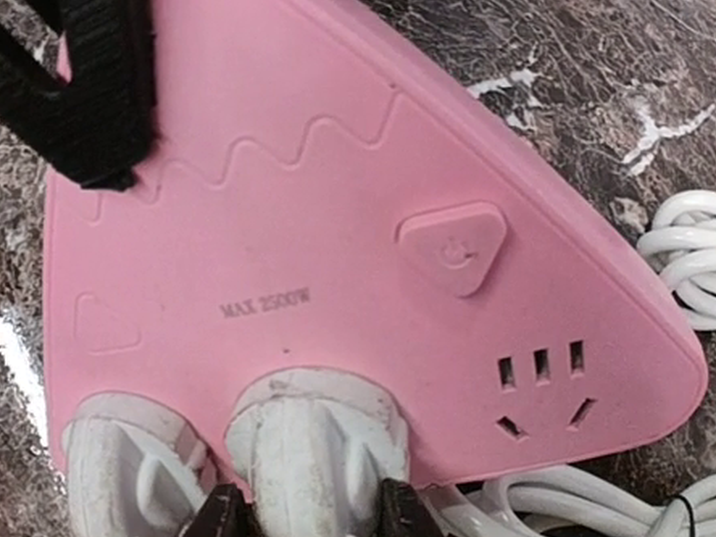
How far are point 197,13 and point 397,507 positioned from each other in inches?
3.16

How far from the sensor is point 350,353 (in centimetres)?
9.1

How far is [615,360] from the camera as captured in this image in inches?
3.53

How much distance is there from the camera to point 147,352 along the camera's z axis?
94 mm

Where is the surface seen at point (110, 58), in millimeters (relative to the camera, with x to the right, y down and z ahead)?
(-32, -27, 63)

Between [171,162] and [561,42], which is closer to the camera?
[171,162]

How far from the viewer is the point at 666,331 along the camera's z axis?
87mm

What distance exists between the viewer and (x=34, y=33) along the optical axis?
189 millimetres

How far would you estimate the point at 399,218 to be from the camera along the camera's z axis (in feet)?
0.259

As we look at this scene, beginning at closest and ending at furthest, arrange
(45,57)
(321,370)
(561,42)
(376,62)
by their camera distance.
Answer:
(376,62)
(321,370)
(45,57)
(561,42)

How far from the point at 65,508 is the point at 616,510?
0.517 ft

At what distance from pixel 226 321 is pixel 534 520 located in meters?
0.108

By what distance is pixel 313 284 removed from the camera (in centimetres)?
8.5

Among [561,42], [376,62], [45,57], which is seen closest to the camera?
[376,62]

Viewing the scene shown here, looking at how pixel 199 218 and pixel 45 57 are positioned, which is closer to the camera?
pixel 199 218

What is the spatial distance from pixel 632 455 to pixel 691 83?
6.41 inches

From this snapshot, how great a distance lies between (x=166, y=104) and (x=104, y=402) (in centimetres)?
6.0

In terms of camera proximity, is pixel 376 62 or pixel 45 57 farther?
pixel 45 57

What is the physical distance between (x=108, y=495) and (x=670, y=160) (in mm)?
219

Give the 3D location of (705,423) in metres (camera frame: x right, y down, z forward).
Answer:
(0.124, 0.057, 0.167)

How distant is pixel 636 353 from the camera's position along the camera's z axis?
0.291ft

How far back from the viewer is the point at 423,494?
0.396ft

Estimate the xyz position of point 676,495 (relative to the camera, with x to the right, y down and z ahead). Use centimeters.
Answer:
(10.3, 7.4, 14.9)
